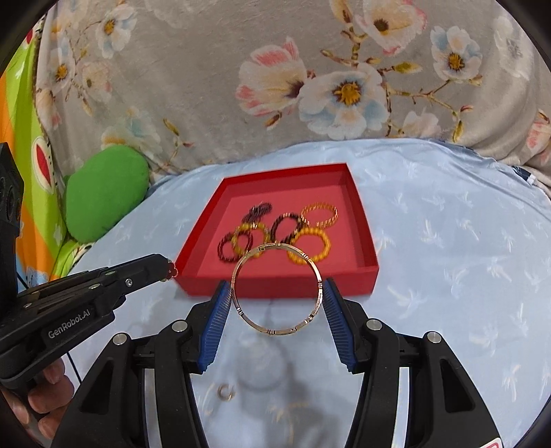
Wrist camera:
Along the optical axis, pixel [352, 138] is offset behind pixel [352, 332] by 42.2 cm.
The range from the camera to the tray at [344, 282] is 20.0 cm.
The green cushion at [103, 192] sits 46.0 cm from the camera.
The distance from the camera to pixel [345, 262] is 25.6 cm.
